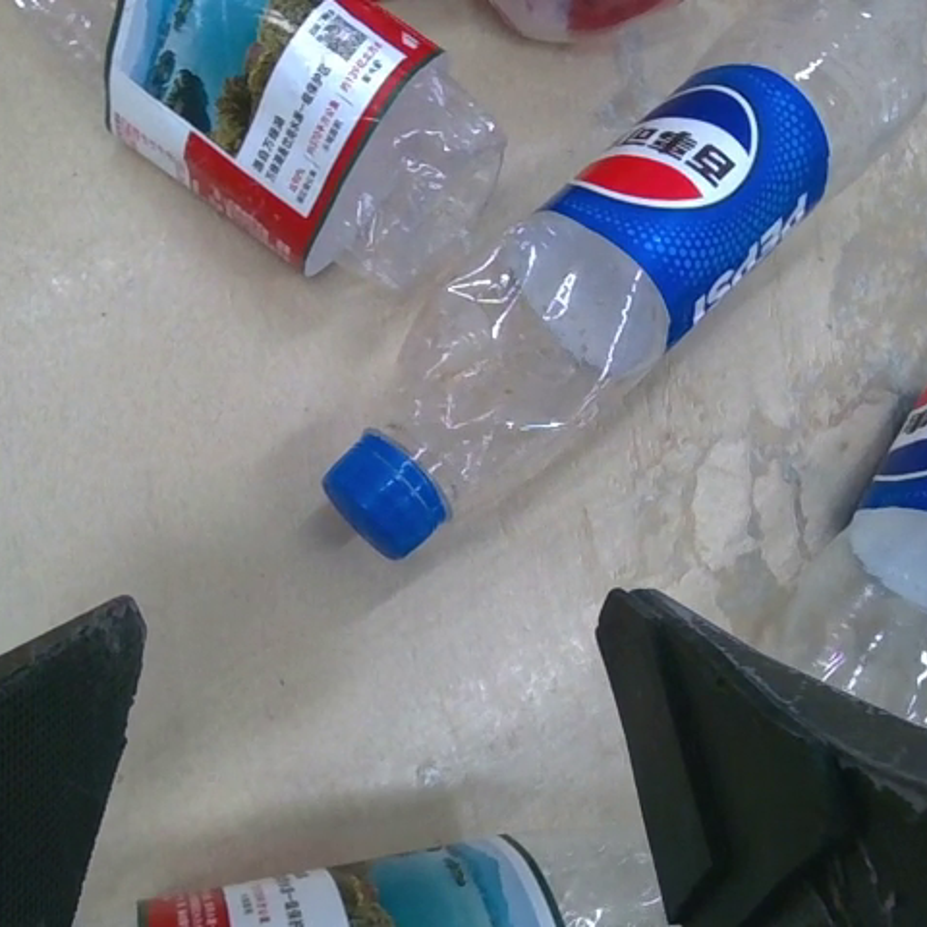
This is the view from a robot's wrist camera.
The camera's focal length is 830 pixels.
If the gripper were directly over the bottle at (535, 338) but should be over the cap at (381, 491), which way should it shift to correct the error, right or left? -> Left.
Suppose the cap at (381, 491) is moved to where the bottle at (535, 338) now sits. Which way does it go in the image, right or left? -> Right.
